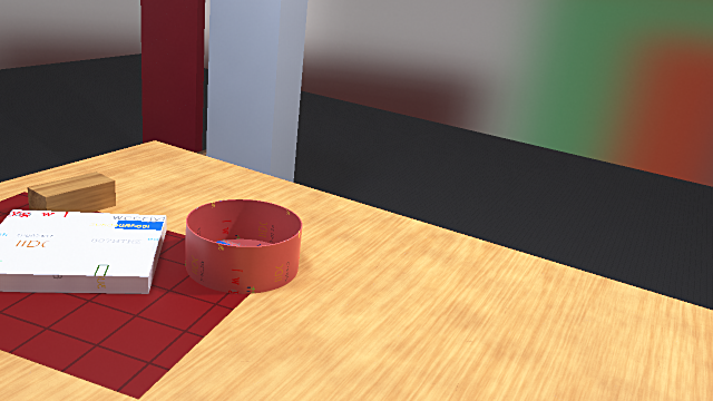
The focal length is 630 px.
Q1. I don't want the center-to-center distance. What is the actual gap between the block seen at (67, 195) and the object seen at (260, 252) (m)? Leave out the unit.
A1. 0.17

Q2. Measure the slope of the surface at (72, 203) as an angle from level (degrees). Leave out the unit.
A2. 90

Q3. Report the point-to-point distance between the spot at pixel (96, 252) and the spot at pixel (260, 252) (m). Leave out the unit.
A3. 0.18

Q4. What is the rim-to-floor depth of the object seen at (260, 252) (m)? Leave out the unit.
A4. 0.05

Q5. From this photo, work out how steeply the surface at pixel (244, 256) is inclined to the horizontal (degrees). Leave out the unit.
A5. 90

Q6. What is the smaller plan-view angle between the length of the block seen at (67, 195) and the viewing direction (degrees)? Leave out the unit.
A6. 34

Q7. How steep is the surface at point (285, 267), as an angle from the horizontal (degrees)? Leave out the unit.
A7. 89

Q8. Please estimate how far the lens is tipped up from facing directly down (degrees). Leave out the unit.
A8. 68

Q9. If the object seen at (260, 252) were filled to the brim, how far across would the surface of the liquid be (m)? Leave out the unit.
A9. 0.13

